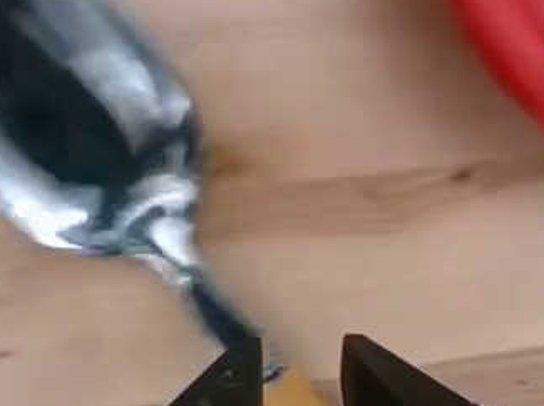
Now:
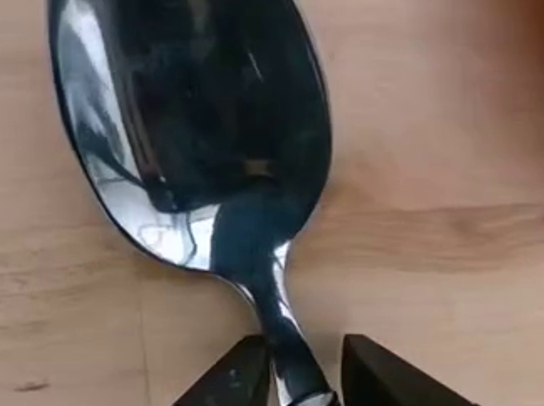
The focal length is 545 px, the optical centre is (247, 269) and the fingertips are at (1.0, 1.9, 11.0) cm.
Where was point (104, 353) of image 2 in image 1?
[58, 323]
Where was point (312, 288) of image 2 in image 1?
[232, 254]
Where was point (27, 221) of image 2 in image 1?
out of view
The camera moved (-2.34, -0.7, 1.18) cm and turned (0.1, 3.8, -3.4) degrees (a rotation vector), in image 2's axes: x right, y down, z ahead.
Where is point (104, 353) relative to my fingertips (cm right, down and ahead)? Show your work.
Match in image 1: (58, 323)
Lens distortion: small
Without the rotation = (58, 323) rotated by (-0.1, -3.8, 3.4) degrees = (13, 313)
Shift in x = 13 - 104 = -91 px
Pixels from centre = 13 - 247 = -234 px
Depth = (focal length × move right - pixels from centre × move ahead) / shift = (545 × (-2.34) - (-234) × 1.18) / (-91) = (-1275.3 - (-276.12)) / (-91) = -999.18 / (-91) = 11.0 cm
Right of the camera = (x - centre x) × depth / focal length = (104 - 247) × 11.0 / 545 = -2.9 cm
Down from the camera = (y - centre y) × depth / focal length = (353 - 269) × 11.0 / 545 = 1.7 cm
Offset = (right, down, depth) - fingertips = (-2.9, 1.7, 11.0) - (1.0, 1.9, 11.0) = (-3.9, -0.2, 0.0) cm
Would closing now pinch that exact spot? maybe
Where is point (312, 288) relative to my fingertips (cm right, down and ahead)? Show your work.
Match in image 1: (232, 254)
Lens distortion: small
Without the rotation = (232, 254) rotated by (-0.1, -3.8, 3.4) degrees = (197, 253)
Shift in x = 197 - 312 = -115 px
Pixels from centre = 197 - 247 = -50 px
Depth = (focal length × move right - pixels from centre × move ahead) / shift = (545 × (-2.34) - (-50) × 1.18) / (-115) = (-1275.3 - (-59)) / (-115) = -1216.3 / (-115) = 10.6 cm
Right of the camera = (x - centre x) × depth / focal length = (312 - 247) × 10.6 / 545 = 1.3 cm
Down from the camera = (y - centre y) × depth / focal length = (288 - 269) × 10.6 / 545 = 0.4 cm
Offset = (right, down, depth) - fingertips = (1.3, 0.4, 10.6) - (1.0, 1.9, 11.0) = (0.3, -1.5, -0.4) cm
Would closing now pinch that exact spot? maybe
